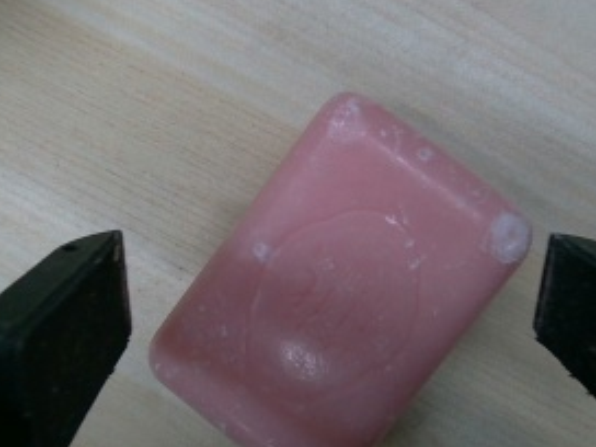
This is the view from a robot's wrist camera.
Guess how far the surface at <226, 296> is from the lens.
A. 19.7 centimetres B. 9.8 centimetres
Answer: B
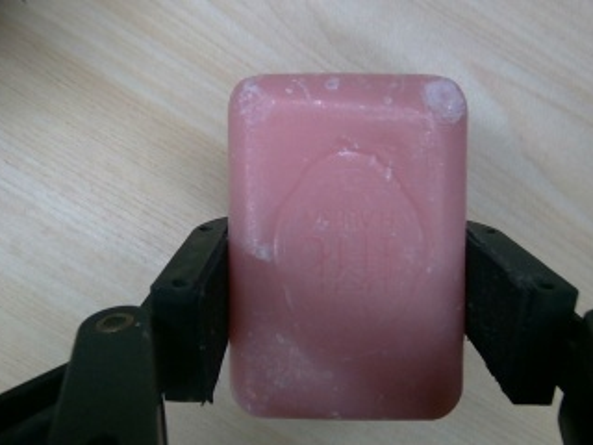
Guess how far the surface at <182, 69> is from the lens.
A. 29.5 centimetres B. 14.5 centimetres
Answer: B
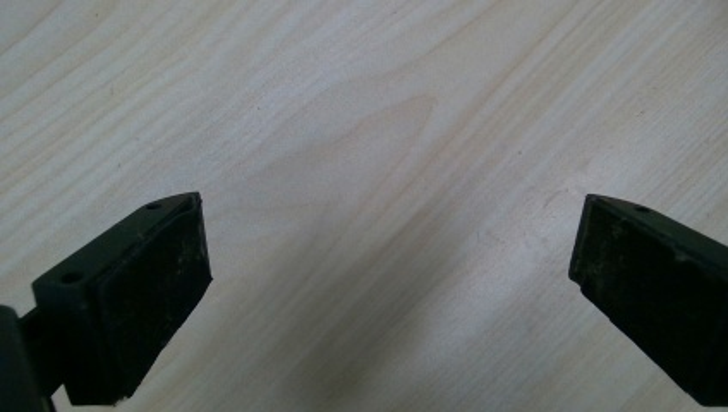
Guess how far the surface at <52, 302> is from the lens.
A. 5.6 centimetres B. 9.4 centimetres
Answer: A
